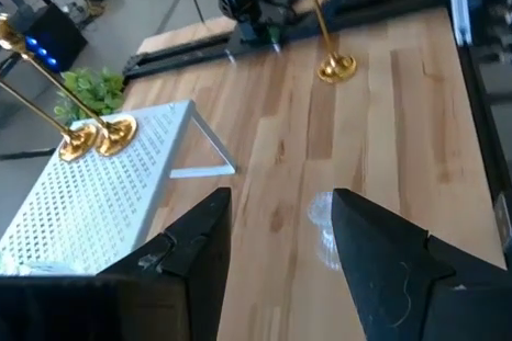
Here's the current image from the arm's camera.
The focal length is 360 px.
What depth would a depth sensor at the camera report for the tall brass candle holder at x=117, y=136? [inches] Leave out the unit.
18.9

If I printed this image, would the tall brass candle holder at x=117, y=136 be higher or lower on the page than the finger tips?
higher

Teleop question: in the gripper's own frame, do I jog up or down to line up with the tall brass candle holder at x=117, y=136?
down

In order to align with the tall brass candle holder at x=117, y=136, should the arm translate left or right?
left

